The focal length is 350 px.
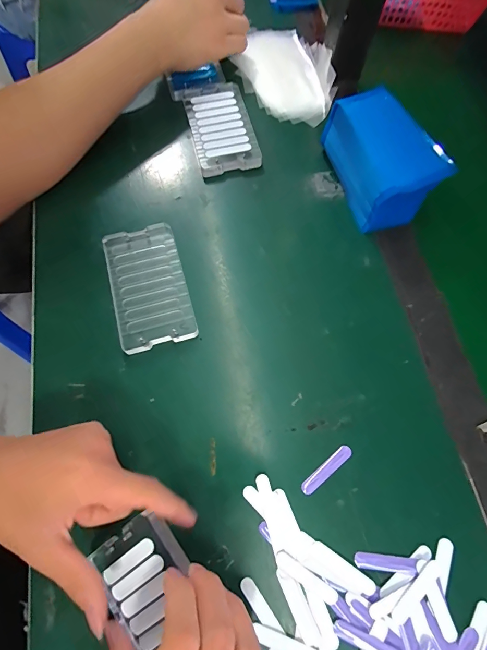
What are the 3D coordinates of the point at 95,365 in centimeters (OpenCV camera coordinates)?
(-13.2, 3.6, 31.5)

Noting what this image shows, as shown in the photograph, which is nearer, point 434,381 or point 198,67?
point 434,381

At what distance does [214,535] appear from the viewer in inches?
10.73

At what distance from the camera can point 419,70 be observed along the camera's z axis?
517 millimetres

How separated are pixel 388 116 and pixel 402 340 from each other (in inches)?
8.70

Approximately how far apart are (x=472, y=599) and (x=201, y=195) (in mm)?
423

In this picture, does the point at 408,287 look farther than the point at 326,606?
Yes

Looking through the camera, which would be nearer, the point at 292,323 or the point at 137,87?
the point at 292,323

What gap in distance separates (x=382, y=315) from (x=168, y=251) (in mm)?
216

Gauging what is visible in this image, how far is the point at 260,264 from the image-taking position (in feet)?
1.170

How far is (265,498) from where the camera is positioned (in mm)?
280

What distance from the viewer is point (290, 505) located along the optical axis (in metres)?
0.279

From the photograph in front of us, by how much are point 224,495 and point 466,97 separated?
2.118 feet

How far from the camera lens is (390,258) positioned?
35.4 cm

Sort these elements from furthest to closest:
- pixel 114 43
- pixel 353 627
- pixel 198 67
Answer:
pixel 198 67, pixel 114 43, pixel 353 627

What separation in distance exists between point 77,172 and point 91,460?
0.314m

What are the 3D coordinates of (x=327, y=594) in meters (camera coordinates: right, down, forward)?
(0.061, 0.197, 0.258)

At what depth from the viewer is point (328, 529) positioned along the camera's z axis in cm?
27.4

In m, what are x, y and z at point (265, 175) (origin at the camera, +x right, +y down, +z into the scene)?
(0.025, -0.167, 0.393)

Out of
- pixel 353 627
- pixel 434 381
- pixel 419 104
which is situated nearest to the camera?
pixel 353 627

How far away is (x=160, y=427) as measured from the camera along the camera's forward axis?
0.300m

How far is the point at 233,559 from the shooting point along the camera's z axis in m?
0.267

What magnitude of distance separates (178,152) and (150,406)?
28.2 cm
